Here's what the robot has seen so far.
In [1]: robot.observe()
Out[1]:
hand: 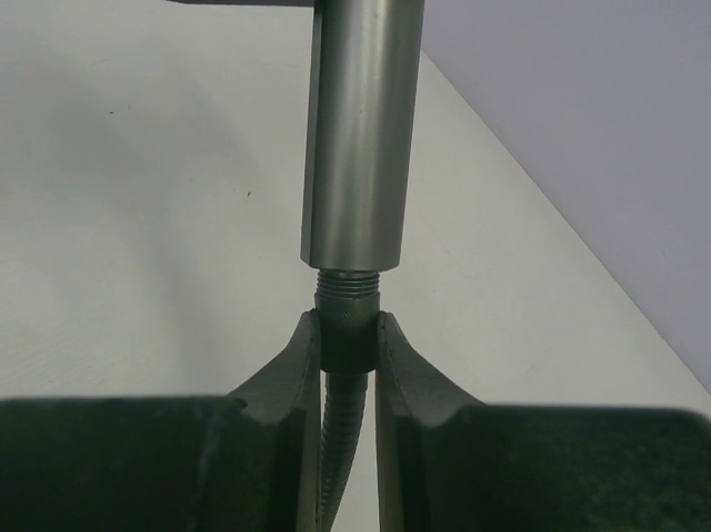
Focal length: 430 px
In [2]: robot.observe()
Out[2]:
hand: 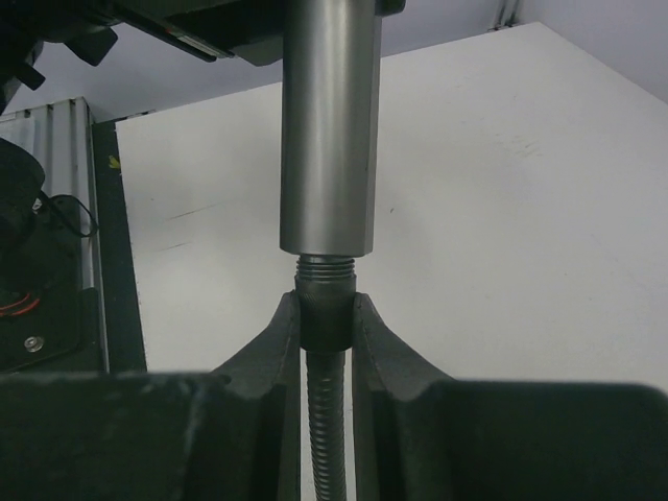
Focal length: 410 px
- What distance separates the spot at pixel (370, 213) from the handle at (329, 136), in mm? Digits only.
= 28
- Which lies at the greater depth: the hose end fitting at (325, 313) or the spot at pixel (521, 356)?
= spot at pixel (521, 356)
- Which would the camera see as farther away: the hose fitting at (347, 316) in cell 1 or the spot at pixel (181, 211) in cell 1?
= spot at pixel (181, 211) in cell 1
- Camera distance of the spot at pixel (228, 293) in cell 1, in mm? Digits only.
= 344
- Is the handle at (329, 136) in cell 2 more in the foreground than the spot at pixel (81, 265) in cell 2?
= Yes
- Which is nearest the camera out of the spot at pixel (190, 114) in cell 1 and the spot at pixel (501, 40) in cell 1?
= spot at pixel (190, 114) in cell 1
